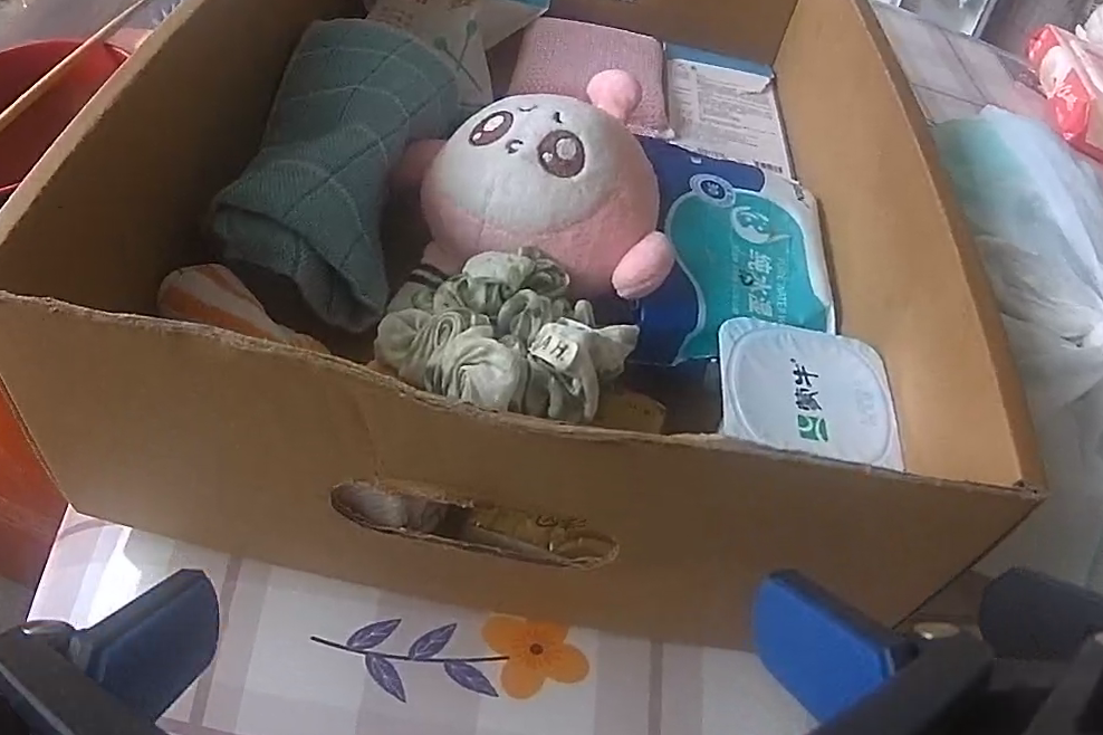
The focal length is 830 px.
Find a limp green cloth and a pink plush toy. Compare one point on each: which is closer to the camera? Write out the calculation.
Limp green cloth: pixel (364, 93), depth ≈ 32.7 cm
Pink plush toy: pixel (549, 173), depth ≈ 29.4 cm
Depths: 29.4 < 32.7
Closer: pink plush toy
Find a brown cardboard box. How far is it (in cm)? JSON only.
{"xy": [202, 435], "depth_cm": 19.7}
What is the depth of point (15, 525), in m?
0.55
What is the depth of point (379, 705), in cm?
24.7
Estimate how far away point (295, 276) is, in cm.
28.4
